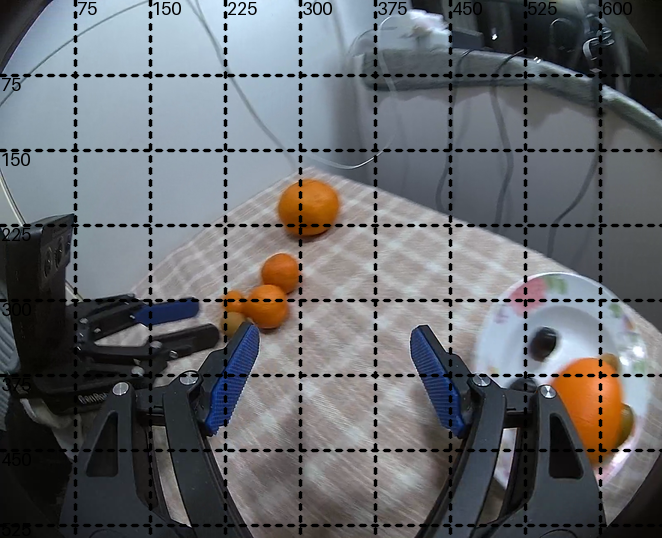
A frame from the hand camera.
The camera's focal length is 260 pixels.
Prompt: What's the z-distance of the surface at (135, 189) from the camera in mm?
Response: 267

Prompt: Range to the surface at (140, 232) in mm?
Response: 295

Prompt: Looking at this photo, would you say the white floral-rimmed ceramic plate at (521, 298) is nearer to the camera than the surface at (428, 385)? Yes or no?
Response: no

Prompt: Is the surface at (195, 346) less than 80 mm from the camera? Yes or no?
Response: no

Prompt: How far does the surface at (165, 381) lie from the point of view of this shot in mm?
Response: 184

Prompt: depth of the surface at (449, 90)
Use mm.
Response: 312

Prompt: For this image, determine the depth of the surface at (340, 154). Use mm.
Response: 516

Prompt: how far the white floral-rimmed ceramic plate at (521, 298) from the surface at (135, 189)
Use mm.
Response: 452

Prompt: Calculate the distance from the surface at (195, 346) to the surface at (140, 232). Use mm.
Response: 260

